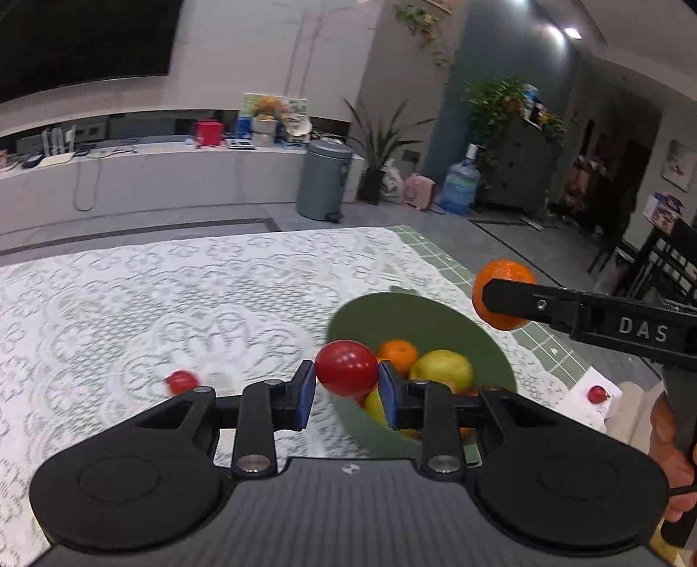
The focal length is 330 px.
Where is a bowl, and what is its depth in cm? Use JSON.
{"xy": [371, 319], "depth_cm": 36.1}
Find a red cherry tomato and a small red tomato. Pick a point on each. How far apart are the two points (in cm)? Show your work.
Red cherry tomato: at (344, 367), depth ≈ 14.4 cm
Small red tomato: at (180, 380), depth ≈ 26.9 cm
Difference across the image ≈ 16.5 cm
Depth difference = 26.9 - 14.4 = 12.5 cm
Distance = √(difference across the image² + depth difference²) = √(16.5² + 12.5²) = 20.7 cm
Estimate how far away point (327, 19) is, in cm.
144.7
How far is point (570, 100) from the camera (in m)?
2.885
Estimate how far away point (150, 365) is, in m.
0.297
